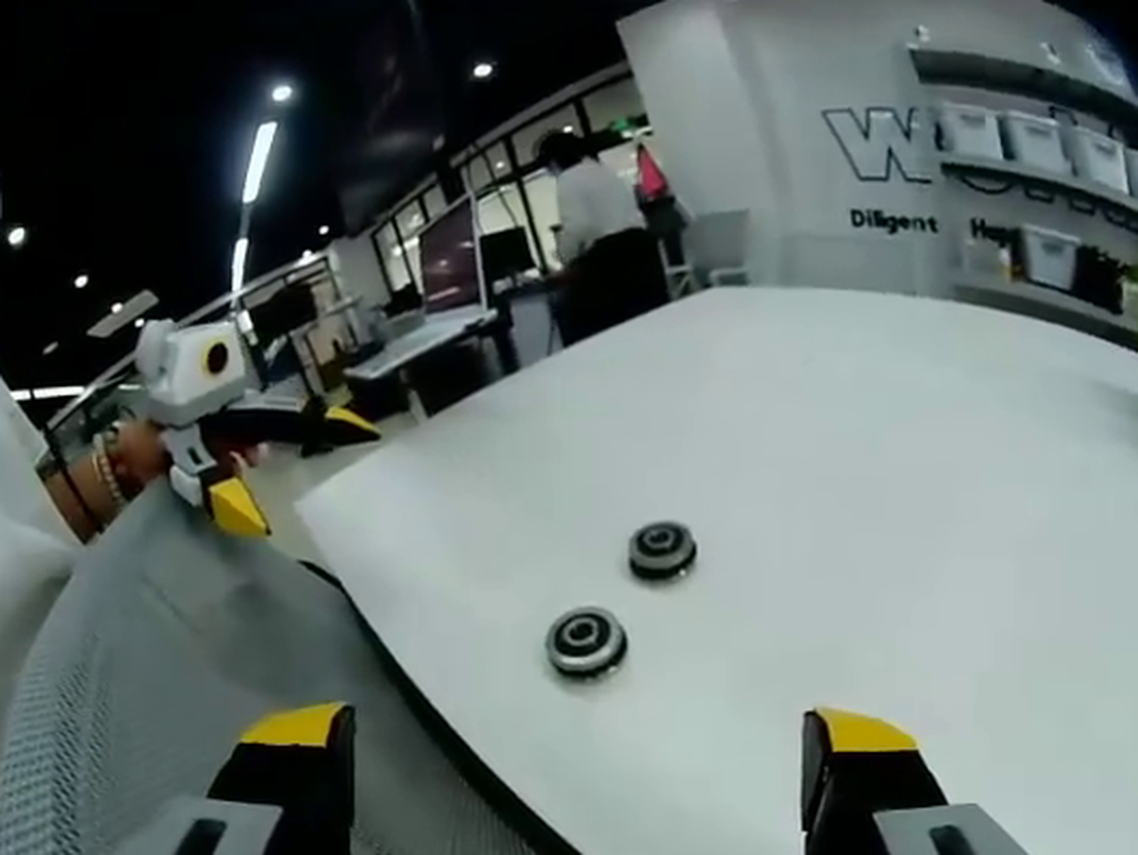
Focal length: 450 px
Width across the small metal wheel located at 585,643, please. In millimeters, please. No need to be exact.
41
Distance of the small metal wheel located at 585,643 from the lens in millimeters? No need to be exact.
225
